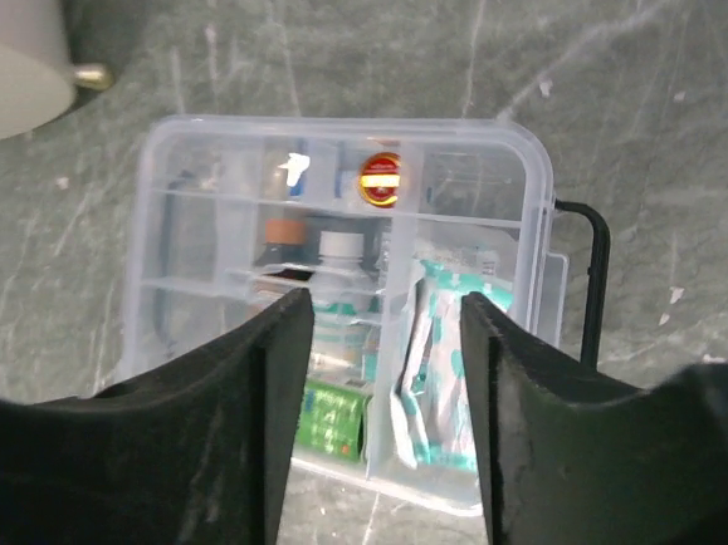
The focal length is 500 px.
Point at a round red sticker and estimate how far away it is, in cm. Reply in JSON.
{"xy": [377, 181], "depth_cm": 22.6}
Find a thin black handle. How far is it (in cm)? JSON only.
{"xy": [601, 236], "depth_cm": 29.4}
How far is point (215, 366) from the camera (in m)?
0.09
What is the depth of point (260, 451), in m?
0.10
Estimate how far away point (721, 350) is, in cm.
27.7
